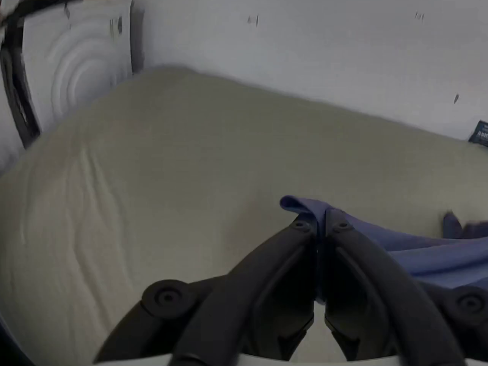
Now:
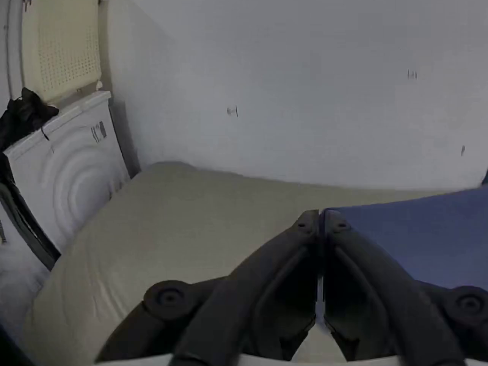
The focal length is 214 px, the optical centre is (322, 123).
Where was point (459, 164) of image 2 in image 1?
[450, 112]
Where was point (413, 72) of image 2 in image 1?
[420, 13]
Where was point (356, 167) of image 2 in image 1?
[357, 90]
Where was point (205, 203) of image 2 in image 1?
[209, 94]
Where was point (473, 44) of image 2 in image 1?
[475, 5]
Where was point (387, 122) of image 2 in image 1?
[391, 52]
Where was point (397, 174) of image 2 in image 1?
[393, 106]
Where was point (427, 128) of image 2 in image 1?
[426, 67]
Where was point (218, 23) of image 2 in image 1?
out of view
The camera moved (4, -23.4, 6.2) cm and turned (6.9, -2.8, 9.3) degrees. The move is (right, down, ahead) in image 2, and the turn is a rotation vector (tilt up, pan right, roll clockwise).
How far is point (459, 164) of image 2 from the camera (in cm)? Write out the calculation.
Same point in image 1: (450, 112)
Lens distortion: too large to triangulate
Estimated depth ≈ 85.4 cm
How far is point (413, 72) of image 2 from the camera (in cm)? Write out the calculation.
Same point in image 1: (420, 13)
Lens distortion: too large to triangulate
Estimated depth ≈ 70.8 cm
